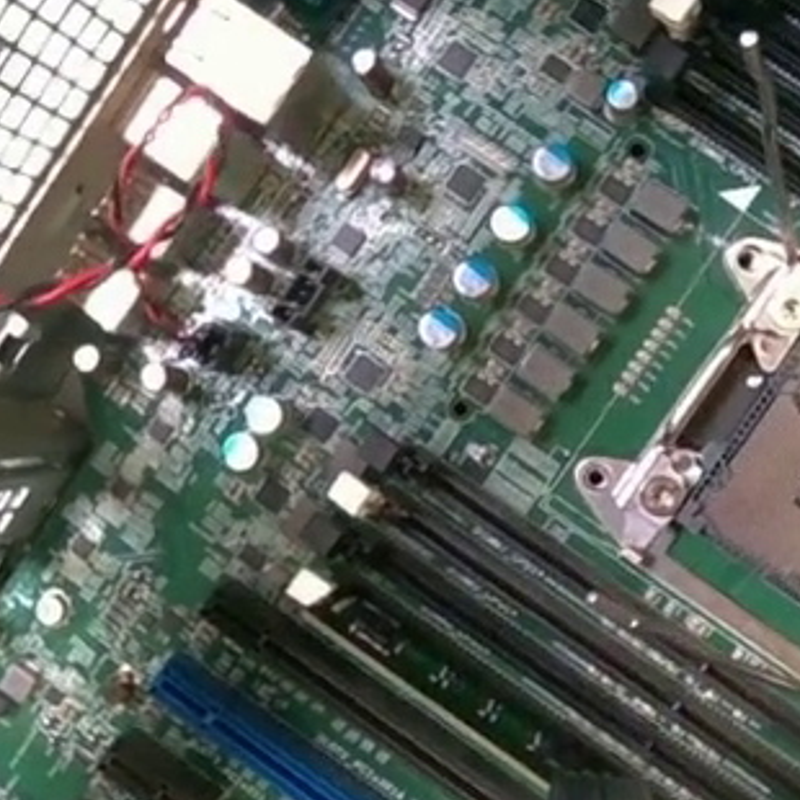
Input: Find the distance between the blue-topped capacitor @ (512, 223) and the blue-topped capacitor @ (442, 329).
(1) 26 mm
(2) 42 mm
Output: (1)
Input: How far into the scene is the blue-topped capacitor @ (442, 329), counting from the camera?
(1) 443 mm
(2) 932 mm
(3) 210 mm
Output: (3)
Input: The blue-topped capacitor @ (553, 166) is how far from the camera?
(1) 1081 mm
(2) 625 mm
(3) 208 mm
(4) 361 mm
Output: (3)
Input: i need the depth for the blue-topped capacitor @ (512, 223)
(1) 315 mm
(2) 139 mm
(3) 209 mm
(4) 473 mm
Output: (3)
